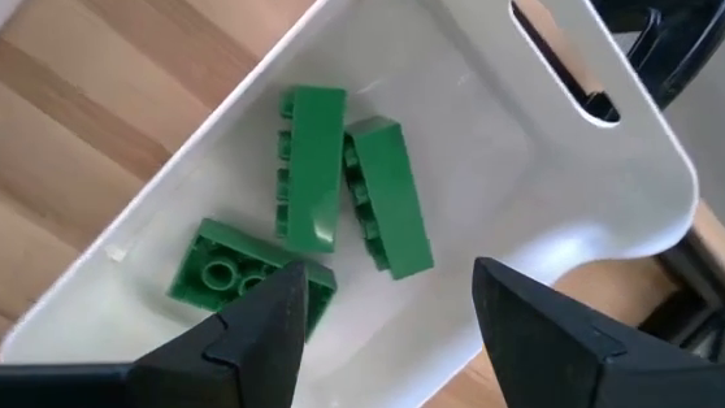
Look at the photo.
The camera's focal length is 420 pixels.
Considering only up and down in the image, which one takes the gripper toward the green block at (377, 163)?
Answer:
up
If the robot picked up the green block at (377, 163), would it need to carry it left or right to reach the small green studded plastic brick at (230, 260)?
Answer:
left
